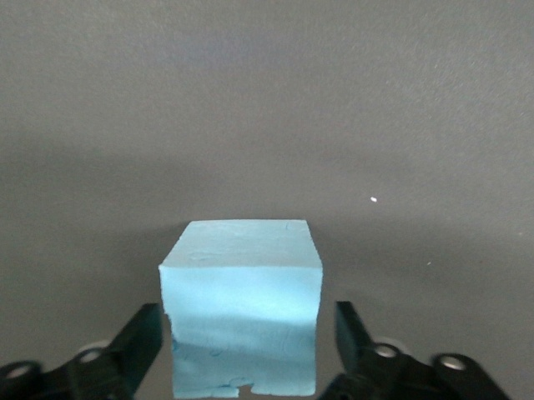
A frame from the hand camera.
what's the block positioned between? it's between the two black gripper fingers.
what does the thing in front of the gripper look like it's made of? it looks like some kind of foam, with a few nicks along its bottom edge.
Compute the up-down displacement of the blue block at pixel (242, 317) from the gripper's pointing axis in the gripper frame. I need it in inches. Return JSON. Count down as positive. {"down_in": -0.9}
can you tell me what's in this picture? a light blue block sits on a plain grey surface, with the two black fingers of a gripper on either side of it.
